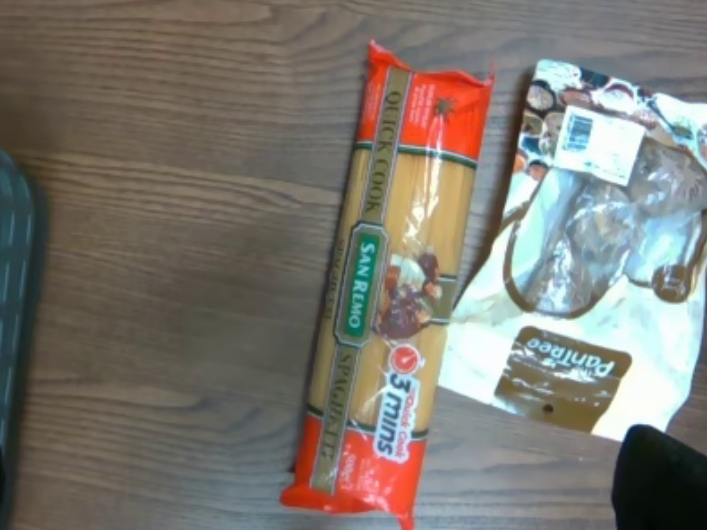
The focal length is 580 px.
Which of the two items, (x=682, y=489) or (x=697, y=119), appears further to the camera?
(x=697, y=119)

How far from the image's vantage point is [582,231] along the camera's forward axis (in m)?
0.381

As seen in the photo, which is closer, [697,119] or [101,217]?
[697,119]

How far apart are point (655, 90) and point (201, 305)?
0.345 m

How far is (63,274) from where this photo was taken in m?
0.413

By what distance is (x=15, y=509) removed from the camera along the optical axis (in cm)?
42.1

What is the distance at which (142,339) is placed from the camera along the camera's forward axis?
16.32 inches

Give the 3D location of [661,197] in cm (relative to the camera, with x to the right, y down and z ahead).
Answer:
(19.1, -4.2, 37.9)

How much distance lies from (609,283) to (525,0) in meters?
0.198

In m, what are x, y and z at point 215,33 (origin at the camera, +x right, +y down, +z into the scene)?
(-0.099, -0.166, 0.405)

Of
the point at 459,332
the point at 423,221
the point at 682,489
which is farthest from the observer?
the point at 459,332

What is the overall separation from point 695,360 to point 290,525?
292 millimetres

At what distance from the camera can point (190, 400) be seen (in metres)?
0.416

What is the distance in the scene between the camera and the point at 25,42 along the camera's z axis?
1.332ft

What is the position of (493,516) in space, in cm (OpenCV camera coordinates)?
(9.6, 17.5, 41.8)

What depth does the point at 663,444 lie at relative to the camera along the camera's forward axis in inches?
3.48

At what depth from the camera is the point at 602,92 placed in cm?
37.8

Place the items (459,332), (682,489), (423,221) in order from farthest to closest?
(459,332)
(423,221)
(682,489)

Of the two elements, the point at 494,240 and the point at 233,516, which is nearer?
the point at 494,240

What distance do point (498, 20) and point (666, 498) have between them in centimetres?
38.0

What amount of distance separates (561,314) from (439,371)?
85mm

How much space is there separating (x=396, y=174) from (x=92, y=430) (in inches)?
11.38

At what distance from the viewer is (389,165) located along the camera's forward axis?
374 millimetres
